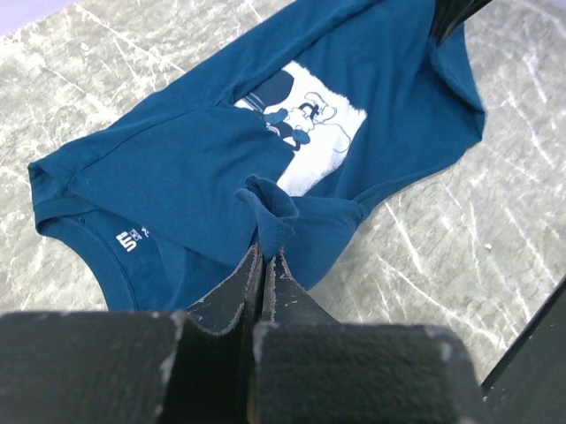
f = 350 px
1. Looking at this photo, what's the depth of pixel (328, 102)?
0.436 m
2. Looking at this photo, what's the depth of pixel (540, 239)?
0.374 m
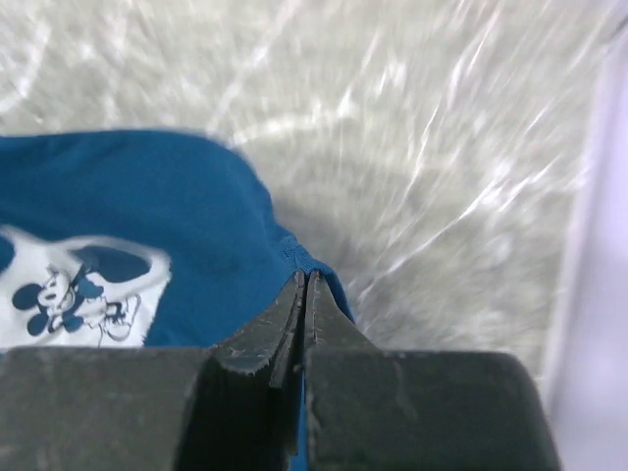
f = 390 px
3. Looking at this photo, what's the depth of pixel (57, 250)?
0.408 m
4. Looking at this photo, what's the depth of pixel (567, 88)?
0.401 m
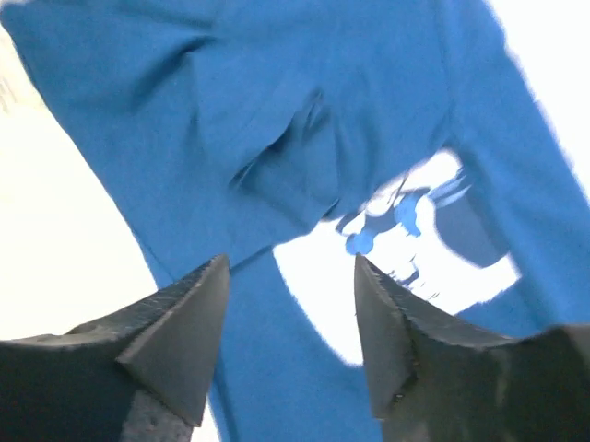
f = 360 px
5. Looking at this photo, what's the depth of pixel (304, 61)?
0.255 m
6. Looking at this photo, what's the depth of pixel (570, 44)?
0.278 m
